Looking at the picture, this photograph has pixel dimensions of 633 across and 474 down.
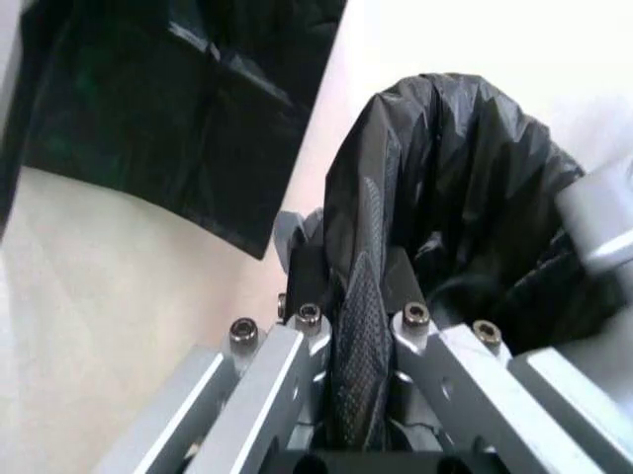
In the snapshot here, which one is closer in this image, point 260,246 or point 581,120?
point 260,246

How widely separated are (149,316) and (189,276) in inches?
2.05

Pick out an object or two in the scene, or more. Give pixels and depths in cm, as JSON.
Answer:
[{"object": "bag", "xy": [435, 179], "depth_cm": 14.0}]

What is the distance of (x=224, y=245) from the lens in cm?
36.7

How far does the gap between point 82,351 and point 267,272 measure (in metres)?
0.20

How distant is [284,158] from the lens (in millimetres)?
287

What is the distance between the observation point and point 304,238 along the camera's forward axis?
14.4 centimetres

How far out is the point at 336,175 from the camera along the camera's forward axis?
0.13 meters

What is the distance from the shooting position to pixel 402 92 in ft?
0.44

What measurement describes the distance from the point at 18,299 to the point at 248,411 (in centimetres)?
32.8

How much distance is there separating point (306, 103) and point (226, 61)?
7.1 cm

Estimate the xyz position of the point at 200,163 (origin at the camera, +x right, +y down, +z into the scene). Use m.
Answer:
(-0.093, -0.046, 0.260)

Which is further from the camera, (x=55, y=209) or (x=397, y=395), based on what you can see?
(x=55, y=209)

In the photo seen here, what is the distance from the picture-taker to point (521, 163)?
0.466 ft

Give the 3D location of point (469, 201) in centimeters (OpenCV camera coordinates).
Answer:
(7.2, -1.2, 14.8)

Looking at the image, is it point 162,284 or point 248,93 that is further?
point 162,284

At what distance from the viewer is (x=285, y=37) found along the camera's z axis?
251 millimetres

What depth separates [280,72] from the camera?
260mm
